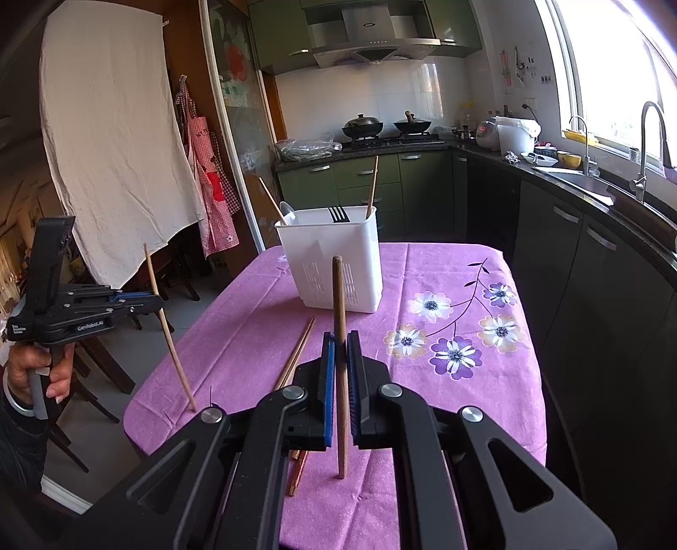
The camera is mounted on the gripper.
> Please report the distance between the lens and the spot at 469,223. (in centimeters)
156 cm.
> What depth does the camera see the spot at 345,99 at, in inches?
73 in.
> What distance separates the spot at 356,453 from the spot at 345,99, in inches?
94 in.
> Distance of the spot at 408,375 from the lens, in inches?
12 in.
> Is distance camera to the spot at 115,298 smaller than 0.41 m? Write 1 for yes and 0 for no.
1
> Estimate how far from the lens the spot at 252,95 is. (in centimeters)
142 cm.
